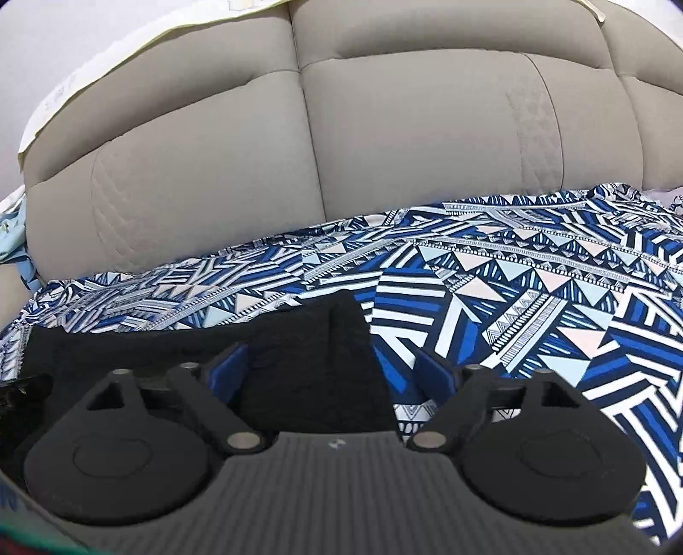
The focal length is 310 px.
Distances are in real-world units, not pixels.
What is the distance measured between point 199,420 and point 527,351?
167 mm

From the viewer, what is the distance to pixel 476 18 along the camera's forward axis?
0.353 meters

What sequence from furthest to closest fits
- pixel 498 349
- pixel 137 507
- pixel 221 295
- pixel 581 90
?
pixel 581 90
pixel 221 295
pixel 498 349
pixel 137 507

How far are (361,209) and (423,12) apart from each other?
0.342m

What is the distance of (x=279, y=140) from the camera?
16.50 inches

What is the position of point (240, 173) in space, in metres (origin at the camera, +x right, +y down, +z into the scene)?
(-0.138, -0.137, 0.421)

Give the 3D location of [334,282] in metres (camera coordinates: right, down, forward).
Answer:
(-0.003, 0.009, 0.261)

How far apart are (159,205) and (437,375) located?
0.457 meters

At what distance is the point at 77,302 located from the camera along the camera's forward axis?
0.378 m

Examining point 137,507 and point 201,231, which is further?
point 201,231

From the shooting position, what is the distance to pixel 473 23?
35.8cm

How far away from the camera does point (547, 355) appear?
5.77 inches

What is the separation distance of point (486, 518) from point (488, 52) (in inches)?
21.86

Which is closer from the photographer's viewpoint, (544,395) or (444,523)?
(444,523)

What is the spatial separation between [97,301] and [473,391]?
0.463 metres

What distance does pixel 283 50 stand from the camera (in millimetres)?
417

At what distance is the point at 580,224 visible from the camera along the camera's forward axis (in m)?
0.276

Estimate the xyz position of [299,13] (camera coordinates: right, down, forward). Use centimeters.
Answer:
(-6.4, -42.5, 39.6)

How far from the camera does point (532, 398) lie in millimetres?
71

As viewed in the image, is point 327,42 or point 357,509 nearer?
point 357,509

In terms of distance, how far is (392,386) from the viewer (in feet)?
0.491

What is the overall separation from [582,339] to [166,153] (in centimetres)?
53.2

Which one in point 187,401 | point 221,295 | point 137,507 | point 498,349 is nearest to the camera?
point 137,507
